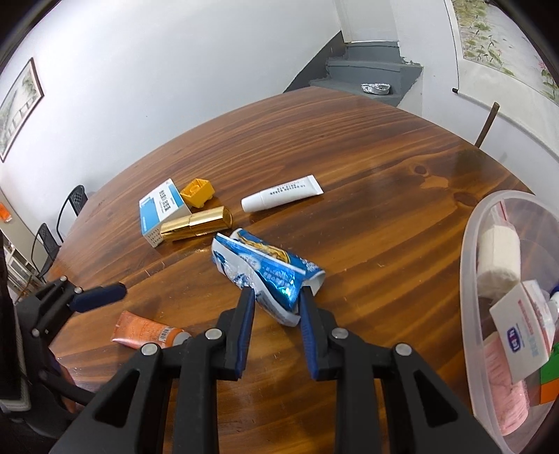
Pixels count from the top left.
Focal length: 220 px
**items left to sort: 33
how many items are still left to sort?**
There are 33 items left to sort.

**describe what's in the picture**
Black gripper fingers reach for a crumpled blue-and-white item on a wooden table, with other small items scattered around and a clear container on the right.

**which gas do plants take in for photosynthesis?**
carbon dioxide

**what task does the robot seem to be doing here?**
sorting small items into a bin

**How far from the desk near x=349, y=157 is the crumpled blue-and-white toothpaste tube near x=260, y=270? Measure in centimeters.**
about 19.0 cm

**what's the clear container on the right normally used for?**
It's used for holding or storing small items.

